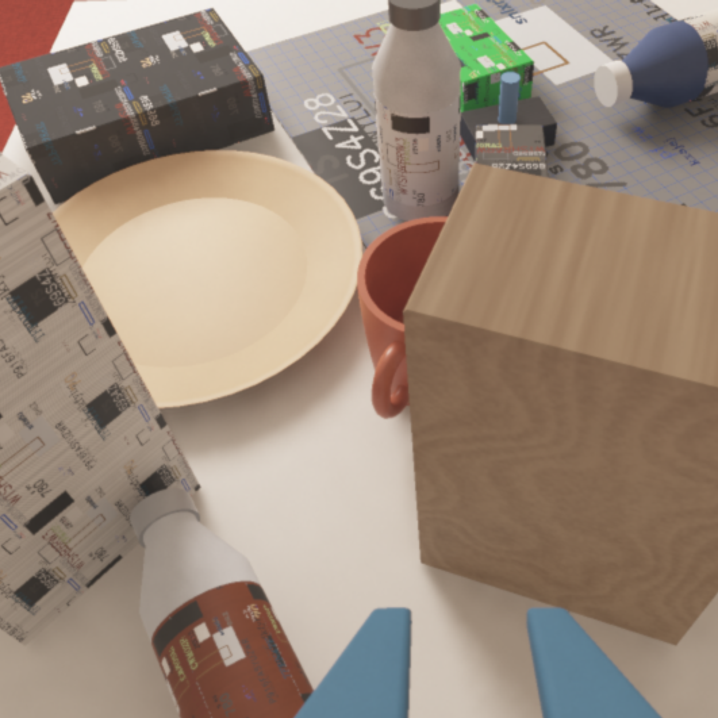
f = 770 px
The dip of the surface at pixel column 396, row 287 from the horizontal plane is 87°.
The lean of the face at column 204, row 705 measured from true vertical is 60°.
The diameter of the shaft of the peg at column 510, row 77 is 1.3 cm.
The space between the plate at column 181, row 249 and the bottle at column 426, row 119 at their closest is 2.9 cm.
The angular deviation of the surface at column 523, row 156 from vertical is 90°.
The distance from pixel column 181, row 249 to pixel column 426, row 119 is 18.5 cm.
